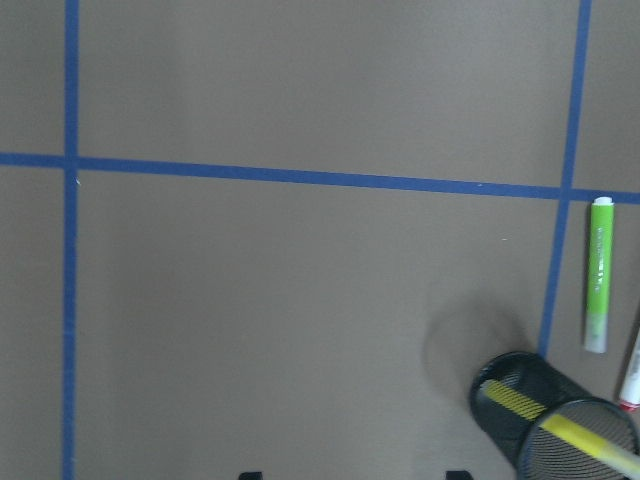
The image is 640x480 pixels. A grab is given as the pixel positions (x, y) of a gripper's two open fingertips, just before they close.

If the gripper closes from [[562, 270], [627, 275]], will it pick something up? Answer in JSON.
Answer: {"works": true}

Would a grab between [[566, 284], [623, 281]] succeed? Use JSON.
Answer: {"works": true}

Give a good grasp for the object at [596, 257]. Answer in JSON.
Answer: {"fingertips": [[575, 276], [615, 273]]}

